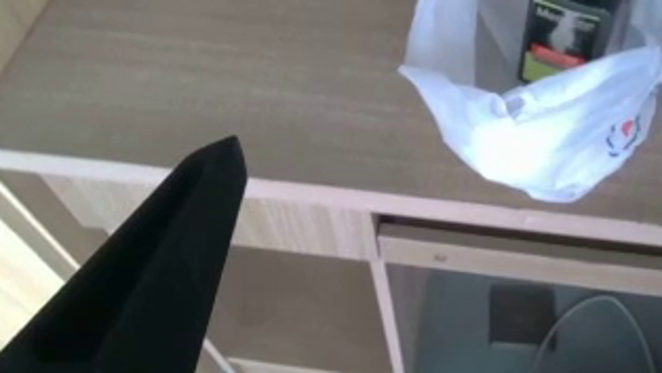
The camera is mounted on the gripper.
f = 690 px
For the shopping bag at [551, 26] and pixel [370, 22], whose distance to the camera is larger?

pixel [370, 22]

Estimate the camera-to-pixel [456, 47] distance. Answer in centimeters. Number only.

53.2

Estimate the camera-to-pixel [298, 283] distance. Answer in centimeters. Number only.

115.7

